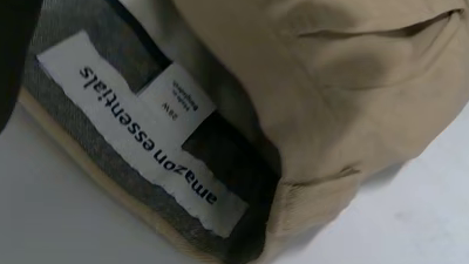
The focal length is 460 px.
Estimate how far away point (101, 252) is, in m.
0.122
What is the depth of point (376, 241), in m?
0.177
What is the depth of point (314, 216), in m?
0.160
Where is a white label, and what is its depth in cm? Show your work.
Location: (177, 102)
Edges: (154, 79), (197, 127)
Apparent size = √((197 − 154)² + (127 − 79)²) = 64 px
Actual size ≈ 2.3 cm
Depth = focal length × actual size / apparent size = 460 × 2.3 / 64 = 16.5 cm
